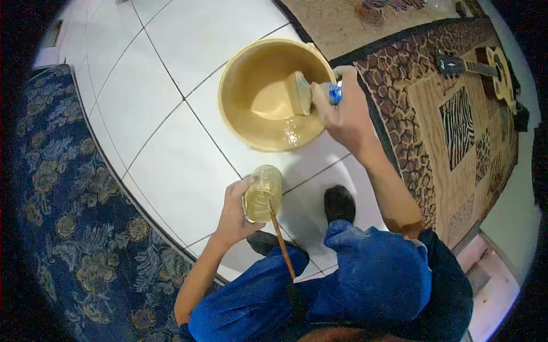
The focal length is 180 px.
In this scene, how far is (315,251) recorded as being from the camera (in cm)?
60.6

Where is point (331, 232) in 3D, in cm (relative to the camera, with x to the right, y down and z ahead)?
(14.0, 18.3, 45.5)

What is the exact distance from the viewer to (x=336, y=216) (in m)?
0.496

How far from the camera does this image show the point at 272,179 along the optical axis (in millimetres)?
392

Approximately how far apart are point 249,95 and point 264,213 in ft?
0.971

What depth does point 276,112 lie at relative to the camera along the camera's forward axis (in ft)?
1.428

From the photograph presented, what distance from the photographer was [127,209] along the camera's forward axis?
1.574ft

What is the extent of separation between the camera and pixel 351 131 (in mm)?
229

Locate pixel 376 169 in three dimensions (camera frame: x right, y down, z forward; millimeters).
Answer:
(147, 3, 245)

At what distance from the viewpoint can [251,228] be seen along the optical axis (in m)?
0.353

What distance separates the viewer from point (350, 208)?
19.39 inches

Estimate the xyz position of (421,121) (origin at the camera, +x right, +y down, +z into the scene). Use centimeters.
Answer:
(48.4, -16.0, 44.9)

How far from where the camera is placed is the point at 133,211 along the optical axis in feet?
1.646
